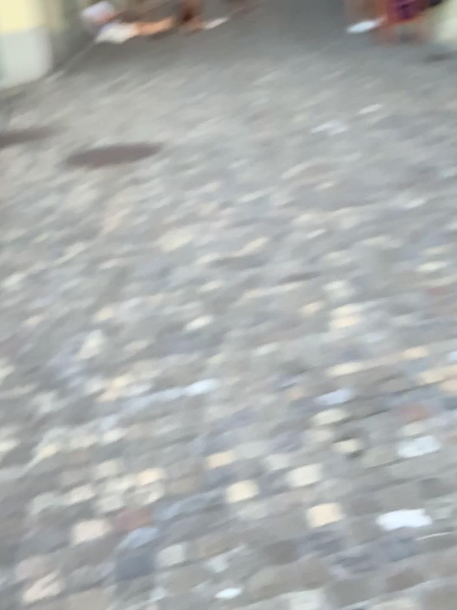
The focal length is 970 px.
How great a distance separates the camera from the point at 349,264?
4219 millimetres

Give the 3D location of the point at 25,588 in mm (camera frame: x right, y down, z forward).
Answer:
(-467, 651, 2312)

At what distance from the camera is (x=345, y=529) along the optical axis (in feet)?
7.63

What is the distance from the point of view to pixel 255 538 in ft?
7.71

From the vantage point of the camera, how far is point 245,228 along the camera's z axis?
195 inches

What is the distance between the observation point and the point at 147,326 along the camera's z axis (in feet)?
12.5

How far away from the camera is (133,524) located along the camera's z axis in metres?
2.49

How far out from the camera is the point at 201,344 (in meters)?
3.57

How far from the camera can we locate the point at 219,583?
86.7 inches

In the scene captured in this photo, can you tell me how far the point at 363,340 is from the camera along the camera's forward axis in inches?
134

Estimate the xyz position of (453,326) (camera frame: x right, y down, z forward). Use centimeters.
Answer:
(80, 8, 341)

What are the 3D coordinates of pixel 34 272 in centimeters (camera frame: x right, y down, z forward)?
(-93, -16, 472)
